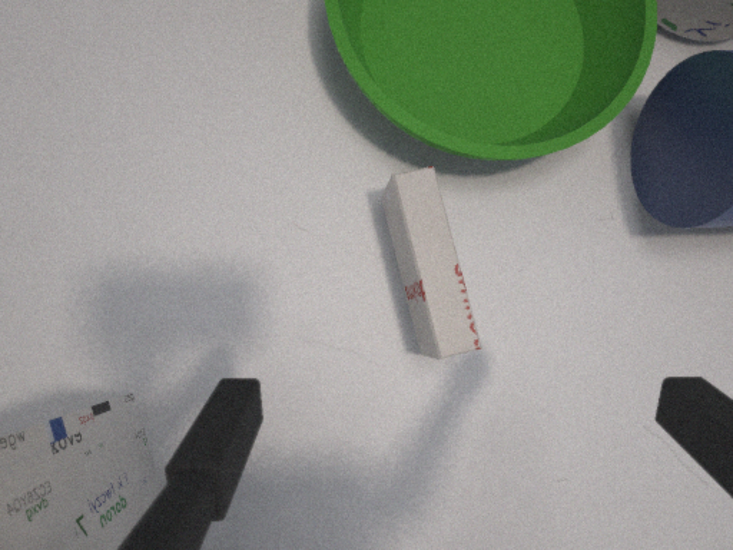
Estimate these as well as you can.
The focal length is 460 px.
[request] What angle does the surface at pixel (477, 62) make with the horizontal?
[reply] ~0 deg.
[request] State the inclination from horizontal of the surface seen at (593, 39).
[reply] ~61 deg.
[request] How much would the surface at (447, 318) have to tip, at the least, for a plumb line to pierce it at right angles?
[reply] ~0 deg.
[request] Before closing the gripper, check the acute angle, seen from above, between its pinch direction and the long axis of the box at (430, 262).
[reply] ~76 deg.
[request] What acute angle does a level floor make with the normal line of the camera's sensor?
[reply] ~81 deg.
